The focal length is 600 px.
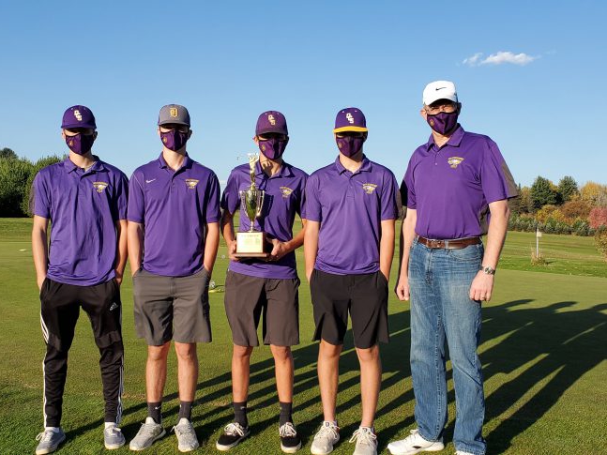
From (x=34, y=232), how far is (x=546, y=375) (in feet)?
15.6

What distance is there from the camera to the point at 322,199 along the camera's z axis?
4.24 metres

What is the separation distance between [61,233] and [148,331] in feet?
3.03

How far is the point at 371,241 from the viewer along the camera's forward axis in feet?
13.6

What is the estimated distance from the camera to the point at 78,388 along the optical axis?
4.97 meters

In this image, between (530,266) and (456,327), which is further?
(530,266)

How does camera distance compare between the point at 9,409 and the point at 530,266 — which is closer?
the point at 9,409

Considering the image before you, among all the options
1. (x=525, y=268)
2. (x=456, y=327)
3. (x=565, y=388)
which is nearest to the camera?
(x=456, y=327)

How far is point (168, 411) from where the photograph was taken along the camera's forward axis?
470 centimetres

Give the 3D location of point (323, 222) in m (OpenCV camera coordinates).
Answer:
(0.13, -0.03, 4.23)

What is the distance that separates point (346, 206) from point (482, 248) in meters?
0.92

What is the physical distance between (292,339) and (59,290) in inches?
65.3

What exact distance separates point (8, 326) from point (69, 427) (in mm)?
3894

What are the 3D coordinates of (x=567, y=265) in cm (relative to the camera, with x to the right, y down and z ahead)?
(987, 141, 2327)

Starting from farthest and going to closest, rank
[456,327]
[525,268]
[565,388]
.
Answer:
[525,268]
[565,388]
[456,327]

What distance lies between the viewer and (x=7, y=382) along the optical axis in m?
5.05

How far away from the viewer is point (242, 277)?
4.28m

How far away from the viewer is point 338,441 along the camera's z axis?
4055 mm

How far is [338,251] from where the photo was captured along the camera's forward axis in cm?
414

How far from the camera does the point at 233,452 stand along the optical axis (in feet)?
12.6

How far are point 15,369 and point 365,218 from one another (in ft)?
12.0

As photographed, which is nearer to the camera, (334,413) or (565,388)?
(334,413)

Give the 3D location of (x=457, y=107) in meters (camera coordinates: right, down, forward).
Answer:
(1.01, -0.79, 4.02)
